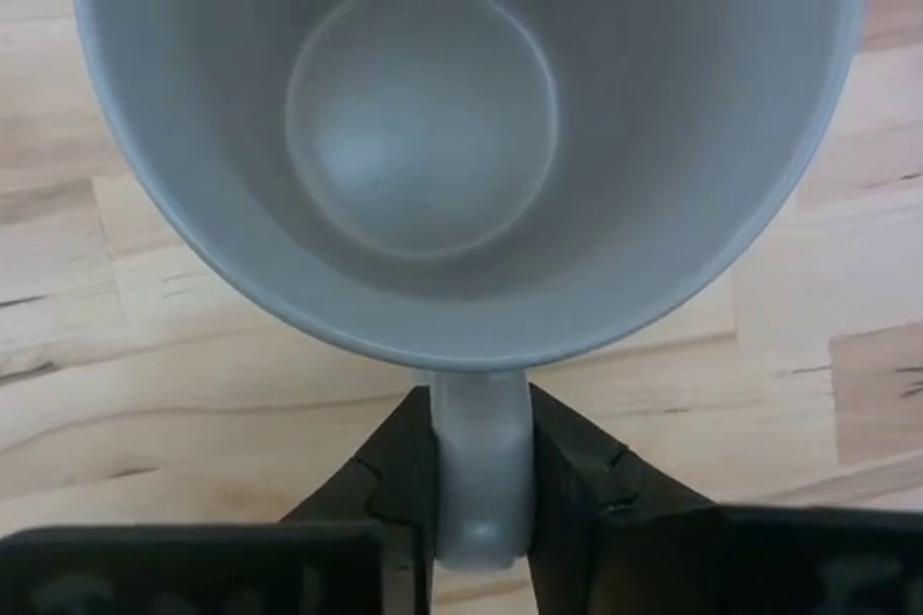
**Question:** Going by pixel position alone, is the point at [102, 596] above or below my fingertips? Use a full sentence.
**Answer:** In the camera image, the point at [102, 596] is below the fingertips.

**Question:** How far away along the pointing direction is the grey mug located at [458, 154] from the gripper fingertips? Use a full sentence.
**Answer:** Looking down the gripper's axis, the fingertips are behind the grey mug located at [458, 154] by 5.2 centimeters.

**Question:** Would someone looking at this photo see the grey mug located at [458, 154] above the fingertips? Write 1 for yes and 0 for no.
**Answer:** 1.

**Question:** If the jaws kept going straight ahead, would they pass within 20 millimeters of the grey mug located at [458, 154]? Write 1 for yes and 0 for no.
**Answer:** 0

